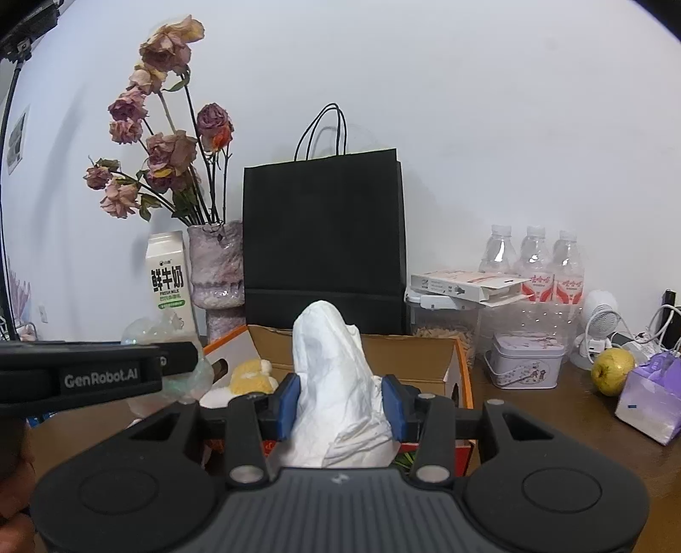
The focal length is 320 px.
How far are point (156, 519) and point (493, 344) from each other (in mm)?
477

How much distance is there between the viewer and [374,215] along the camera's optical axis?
413 mm

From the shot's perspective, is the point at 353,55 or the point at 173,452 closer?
the point at 173,452

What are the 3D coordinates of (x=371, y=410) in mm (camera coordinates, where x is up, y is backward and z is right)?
(-42, -124, 12)

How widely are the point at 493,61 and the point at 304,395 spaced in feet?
2.011

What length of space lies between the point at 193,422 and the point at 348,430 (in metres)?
0.055

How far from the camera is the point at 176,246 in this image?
1.651ft

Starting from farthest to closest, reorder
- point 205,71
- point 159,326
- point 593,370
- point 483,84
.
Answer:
1. point 205,71
2. point 483,84
3. point 593,370
4. point 159,326

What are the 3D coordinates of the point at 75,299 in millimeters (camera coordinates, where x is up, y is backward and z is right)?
(28, -872, -994)

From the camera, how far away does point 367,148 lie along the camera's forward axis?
50.2 centimetres

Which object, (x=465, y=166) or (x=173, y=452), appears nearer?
(x=173, y=452)

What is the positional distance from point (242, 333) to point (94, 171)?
46.1 centimetres

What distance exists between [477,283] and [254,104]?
53.9cm

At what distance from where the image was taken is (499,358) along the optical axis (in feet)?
1.303

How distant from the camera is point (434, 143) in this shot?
46.8cm

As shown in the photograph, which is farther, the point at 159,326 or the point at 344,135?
the point at 344,135

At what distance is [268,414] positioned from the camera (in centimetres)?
9.7

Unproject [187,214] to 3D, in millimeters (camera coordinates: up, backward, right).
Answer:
(164, -497, -272)

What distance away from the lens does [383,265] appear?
0.428 metres

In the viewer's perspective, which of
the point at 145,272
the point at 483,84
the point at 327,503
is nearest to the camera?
the point at 327,503

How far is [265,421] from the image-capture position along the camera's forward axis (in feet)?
0.305

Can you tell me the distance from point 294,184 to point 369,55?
30.8 cm

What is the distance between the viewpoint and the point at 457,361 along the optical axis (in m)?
0.369
